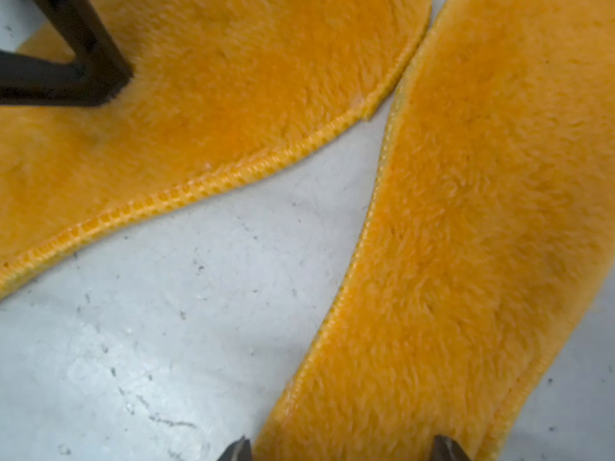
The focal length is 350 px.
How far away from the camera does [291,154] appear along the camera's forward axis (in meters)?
0.109

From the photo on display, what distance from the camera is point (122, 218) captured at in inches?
4.28

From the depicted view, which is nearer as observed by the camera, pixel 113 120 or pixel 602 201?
pixel 602 201

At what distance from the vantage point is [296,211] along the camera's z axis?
0.111 m

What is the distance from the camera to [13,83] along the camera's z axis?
94 millimetres

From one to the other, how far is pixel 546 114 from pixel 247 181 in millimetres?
90

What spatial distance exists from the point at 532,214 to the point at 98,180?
0.124 meters

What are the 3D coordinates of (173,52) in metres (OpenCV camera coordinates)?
(-0.040, -0.050, 0.117)

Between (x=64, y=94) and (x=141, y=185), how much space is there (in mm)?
28

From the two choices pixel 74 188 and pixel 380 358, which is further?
pixel 74 188

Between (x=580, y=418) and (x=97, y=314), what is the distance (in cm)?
14.5

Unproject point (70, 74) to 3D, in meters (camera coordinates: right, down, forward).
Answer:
(-0.063, -0.039, 0.105)

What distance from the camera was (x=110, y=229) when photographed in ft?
0.361

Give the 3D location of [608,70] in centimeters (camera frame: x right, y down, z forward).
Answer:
(9.1, -4.5, 10.0)

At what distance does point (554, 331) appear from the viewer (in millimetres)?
87

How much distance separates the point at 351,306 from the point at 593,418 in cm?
8.0

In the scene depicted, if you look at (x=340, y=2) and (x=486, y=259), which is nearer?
(x=486, y=259)

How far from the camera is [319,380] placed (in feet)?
0.292

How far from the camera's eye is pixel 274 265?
108 mm

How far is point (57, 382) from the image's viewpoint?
0.345ft
